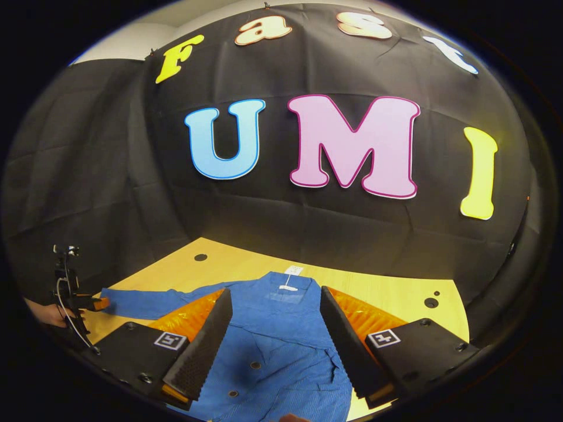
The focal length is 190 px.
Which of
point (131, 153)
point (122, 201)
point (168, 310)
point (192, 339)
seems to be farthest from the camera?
point (122, 201)

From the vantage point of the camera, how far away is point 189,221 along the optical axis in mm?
851

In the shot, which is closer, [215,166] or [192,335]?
[192,335]

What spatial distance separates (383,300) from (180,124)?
40.58 inches

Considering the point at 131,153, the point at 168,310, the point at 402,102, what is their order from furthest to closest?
the point at 131,153, the point at 168,310, the point at 402,102

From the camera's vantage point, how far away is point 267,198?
632 mm

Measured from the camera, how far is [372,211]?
1.640ft

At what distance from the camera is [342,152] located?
1.541 feet

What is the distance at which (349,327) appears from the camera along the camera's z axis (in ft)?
0.269

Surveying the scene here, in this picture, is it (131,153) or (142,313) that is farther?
(131,153)

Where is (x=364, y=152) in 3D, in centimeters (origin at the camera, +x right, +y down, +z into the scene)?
(22.0, -17.5, 44.3)

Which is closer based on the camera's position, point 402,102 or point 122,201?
point 402,102

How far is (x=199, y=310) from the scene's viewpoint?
100 millimetres

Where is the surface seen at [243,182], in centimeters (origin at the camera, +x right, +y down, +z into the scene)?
(-13.1, -11.3, 64.2)

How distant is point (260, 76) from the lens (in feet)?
1.520

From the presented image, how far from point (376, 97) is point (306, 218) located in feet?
1.557

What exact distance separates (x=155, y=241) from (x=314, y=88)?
1127 mm

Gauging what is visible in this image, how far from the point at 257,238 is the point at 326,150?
44.9 centimetres

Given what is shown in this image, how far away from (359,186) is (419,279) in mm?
453

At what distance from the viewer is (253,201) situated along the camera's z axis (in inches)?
25.94

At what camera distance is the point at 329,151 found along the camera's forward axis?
0.487 metres

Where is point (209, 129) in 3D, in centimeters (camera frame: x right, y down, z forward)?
(-25.9, -34.3, 59.6)

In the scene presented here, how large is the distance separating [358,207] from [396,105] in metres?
0.354
